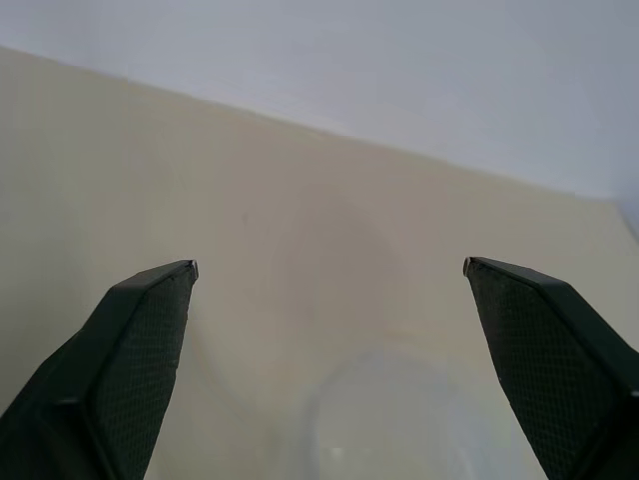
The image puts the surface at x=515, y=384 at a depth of 7.9cm.
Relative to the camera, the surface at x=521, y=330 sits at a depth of 7.7cm.
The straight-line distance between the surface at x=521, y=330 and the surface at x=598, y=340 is 1.6cm.
